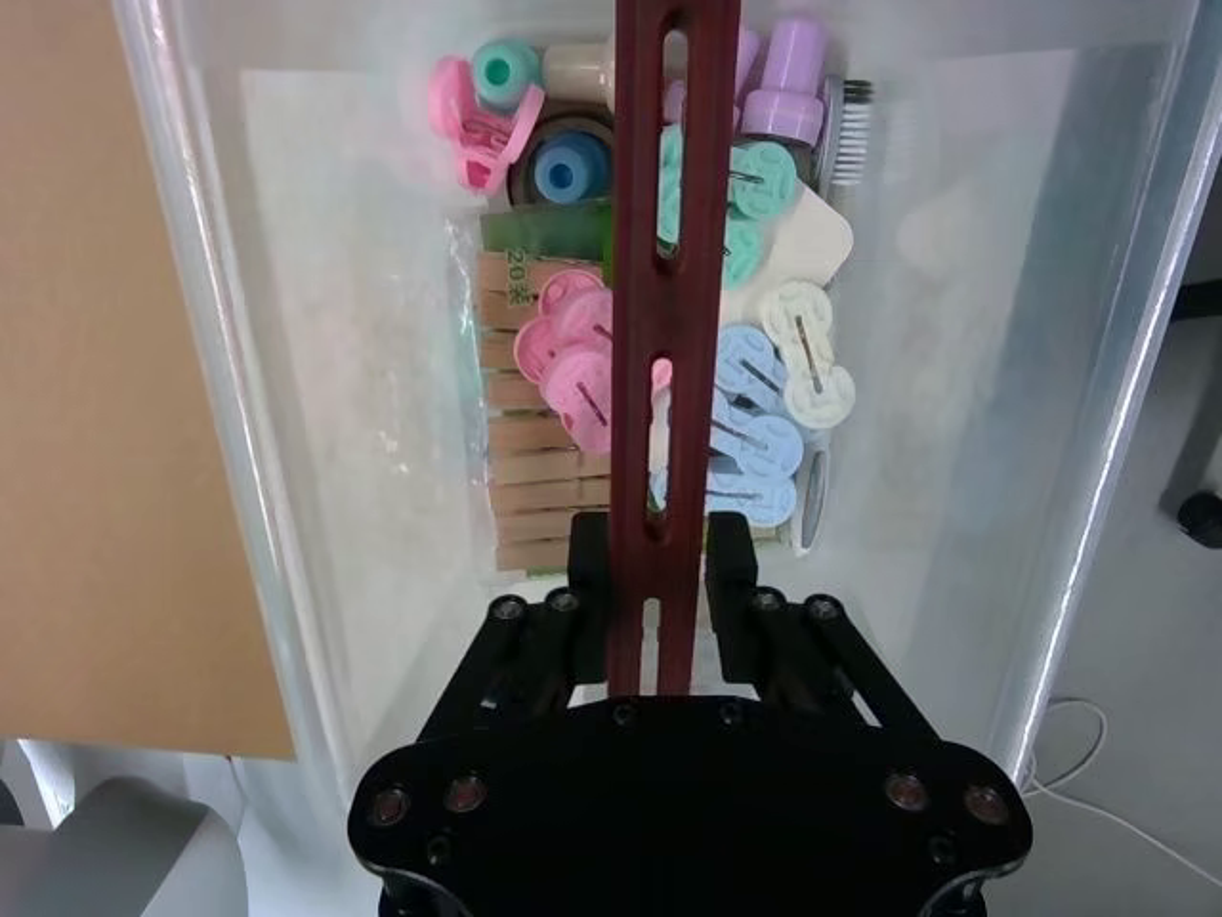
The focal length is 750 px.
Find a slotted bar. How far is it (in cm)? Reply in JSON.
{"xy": [669, 300], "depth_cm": 14.3}
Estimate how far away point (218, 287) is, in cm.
15.8
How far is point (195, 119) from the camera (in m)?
0.148
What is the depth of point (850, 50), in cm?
24.8
